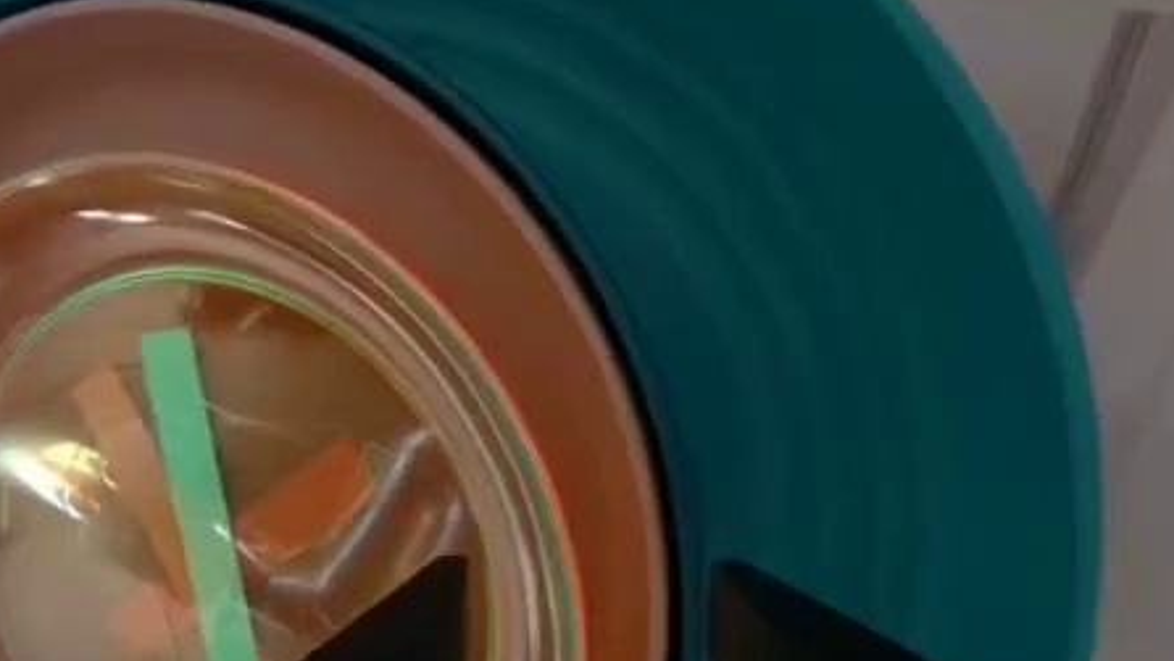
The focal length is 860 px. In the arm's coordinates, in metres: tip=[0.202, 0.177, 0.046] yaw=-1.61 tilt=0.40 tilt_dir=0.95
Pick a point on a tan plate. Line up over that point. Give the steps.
Tan plate: pixel (51, 104)
Spot straight below the gripper: (632, 578)
Gap right in the picture ~ -0.092 m
Gap up in the picture ~ 0.071 m
Picture right, in the arm's axes = (cos(yaw), sin(yaw)) = (cos(-1.61), sin(-1.61)) = (-0.039, -0.999)
Picture up, in the arm's axes = (-sin(yaw), cos(yaw)) = (0.999, -0.039)
Move = gap right * picture right + gap up * picture up = -0.092 * (-0.039, -0.999) + 0.071 * (0.999, -0.039) = (0.075, 0.089) m
New position = tip + move = (0.202, 0.177) + (0.075, 0.089) = (0.277, 0.266) m
Distance to move = sqrt(0.075**2 + 0.089**2) = 0.116 m
Already lined up (within 0.02 m)? 0.116 >= 0.02, so no
